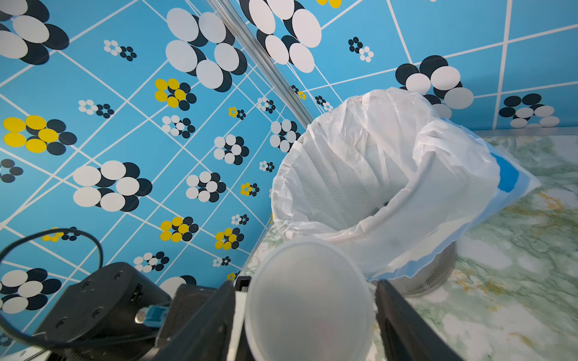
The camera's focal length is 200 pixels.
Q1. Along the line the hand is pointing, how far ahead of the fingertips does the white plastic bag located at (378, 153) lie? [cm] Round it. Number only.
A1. 29

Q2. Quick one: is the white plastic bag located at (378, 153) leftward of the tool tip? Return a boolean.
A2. False

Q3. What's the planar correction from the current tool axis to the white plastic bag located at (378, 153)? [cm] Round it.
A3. right 14 / down 4

